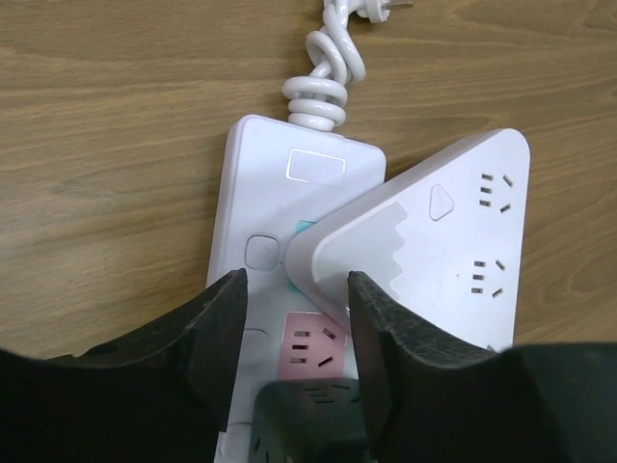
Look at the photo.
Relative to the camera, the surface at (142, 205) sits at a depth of 17.5 cm.
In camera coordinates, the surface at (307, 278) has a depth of 15.0 cm.
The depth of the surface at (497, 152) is 18.2 cm.
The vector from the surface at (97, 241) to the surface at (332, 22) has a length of 15.1 cm.
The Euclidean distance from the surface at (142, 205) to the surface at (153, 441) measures 13.0 cm.
